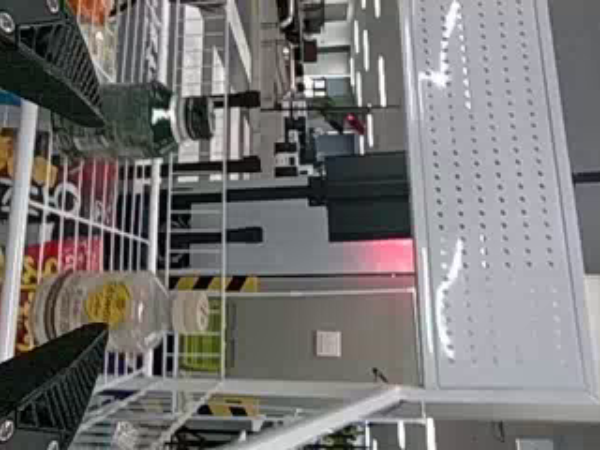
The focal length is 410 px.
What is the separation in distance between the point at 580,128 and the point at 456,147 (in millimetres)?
2432

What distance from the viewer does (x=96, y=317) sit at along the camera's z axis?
11.17 inches

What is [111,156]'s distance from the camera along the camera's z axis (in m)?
0.349

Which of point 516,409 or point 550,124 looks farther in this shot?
point 516,409

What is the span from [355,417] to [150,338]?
21.5 centimetres

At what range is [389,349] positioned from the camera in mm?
2071

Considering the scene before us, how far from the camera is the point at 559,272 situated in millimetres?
506

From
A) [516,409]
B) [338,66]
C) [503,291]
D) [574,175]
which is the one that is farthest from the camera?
[338,66]

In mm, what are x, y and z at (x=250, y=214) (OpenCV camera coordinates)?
(-281, -58, 2257)

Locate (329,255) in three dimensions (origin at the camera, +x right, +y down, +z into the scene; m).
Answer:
(0.148, 0.164, 2.191)

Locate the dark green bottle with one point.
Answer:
[111, 120]

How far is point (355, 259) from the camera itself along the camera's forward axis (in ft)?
7.161

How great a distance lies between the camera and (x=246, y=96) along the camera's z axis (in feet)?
5.815

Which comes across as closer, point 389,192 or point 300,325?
point 389,192

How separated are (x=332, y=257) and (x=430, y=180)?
1675 millimetres

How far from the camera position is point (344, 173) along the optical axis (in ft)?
4.968

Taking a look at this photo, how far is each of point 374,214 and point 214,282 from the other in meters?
1.055

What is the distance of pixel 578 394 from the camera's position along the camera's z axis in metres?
0.483
